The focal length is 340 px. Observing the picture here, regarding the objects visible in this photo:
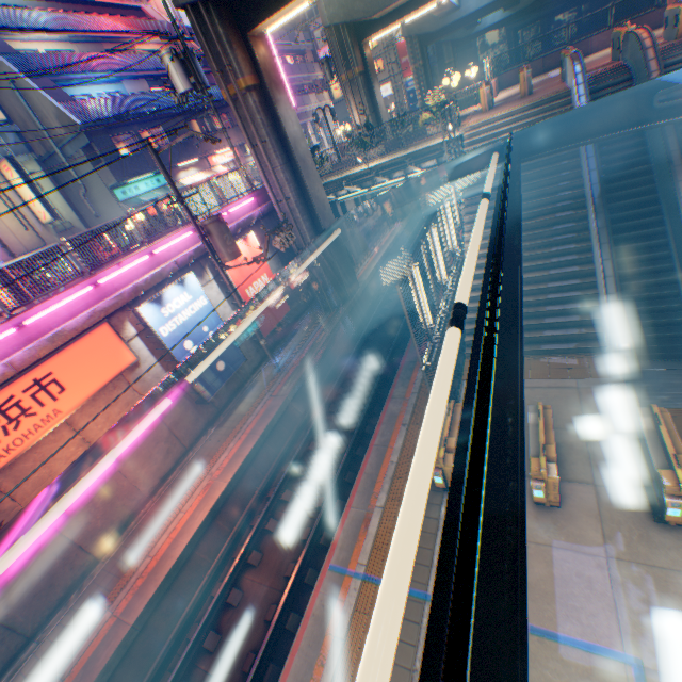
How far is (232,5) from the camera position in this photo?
525 inches

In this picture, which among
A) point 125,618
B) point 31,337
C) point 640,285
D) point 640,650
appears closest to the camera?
point 640,650

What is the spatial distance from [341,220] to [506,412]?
6255 millimetres

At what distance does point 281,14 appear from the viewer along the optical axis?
1318 centimetres

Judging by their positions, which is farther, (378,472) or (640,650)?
(378,472)

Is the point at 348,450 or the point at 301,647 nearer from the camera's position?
the point at 301,647

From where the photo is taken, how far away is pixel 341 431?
43.3ft

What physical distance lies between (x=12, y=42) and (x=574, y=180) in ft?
108

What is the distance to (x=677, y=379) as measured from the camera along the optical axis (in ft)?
28.3

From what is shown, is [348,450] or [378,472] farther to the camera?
[348,450]

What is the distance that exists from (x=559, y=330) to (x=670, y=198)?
4807 mm

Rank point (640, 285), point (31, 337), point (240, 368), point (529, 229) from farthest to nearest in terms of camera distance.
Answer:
point (240, 368) > point (529, 229) > point (640, 285) > point (31, 337)

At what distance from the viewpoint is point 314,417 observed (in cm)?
1441

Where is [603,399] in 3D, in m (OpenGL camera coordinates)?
(6.88, -1.52, -8.93)

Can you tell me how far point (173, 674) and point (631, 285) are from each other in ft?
53.6

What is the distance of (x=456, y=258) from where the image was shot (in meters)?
13.4

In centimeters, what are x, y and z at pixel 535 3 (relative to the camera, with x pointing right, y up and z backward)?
(2935, 5091, -5147)

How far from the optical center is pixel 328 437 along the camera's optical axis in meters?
13.2

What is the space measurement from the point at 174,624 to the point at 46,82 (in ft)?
92.3

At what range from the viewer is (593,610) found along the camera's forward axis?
580cm

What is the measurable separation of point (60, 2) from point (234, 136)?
46.7 feet

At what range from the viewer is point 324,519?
10.2 meters

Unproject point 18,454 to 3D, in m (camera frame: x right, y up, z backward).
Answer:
(-8.39, -2.95, -8.88)
